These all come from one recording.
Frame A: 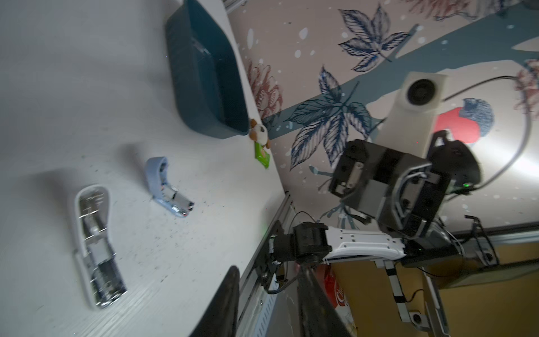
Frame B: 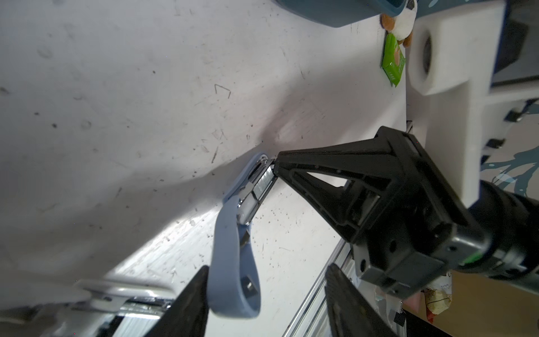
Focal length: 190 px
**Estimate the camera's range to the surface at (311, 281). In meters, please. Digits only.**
0.243

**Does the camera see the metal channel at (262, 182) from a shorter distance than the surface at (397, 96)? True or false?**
True.

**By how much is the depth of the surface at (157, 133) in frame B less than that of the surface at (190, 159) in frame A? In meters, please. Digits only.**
0.223

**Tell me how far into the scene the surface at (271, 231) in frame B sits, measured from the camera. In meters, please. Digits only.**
0.184

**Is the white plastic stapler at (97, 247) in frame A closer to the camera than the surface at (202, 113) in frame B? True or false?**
False.

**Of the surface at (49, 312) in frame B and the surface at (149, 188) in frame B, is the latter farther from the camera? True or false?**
True.

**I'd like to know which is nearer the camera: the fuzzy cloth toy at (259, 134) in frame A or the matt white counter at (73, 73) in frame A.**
matt white counter

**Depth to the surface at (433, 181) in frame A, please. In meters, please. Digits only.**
0.186

